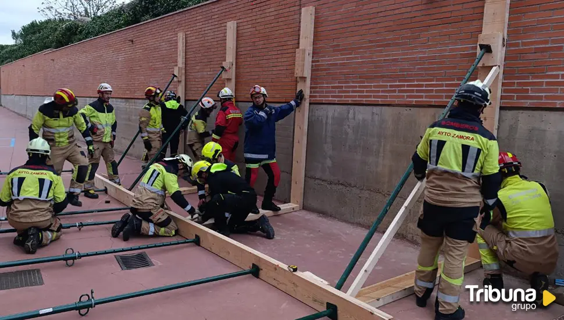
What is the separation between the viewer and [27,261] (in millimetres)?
4289

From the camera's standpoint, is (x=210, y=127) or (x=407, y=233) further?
(x=210, y=127)

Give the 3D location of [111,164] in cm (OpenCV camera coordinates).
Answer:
(-363, 11, 887)

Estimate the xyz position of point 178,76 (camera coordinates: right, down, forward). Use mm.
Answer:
(-2647, -2140, 10664)

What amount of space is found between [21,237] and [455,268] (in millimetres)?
4951

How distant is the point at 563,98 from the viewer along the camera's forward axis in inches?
170

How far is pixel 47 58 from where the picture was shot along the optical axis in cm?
2236

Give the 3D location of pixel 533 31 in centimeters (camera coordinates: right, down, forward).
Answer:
(275, -140, 454)

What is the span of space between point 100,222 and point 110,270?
1.46m

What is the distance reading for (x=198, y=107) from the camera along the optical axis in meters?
10.6

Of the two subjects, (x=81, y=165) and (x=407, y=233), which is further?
(x=81, y=165)

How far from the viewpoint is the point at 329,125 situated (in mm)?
7031

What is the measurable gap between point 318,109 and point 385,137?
1509 millimetres

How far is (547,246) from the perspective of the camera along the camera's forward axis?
159 inches

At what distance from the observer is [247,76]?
866 centimetres

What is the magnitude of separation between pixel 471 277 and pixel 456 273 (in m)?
1.30

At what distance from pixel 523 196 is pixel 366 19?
355 centimetres

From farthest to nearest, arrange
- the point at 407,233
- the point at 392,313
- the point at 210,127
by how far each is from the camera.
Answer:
1. the point at 210,127
2. the point at 407,233
3. the point at 392,313

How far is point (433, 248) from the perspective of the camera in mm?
3881

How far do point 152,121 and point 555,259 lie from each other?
8135 millimetres

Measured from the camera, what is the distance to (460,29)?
5.22 metres

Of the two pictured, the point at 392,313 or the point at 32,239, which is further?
the point at 32,239

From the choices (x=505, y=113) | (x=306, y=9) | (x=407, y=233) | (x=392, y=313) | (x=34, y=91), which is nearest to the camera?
(x=392, y=313)
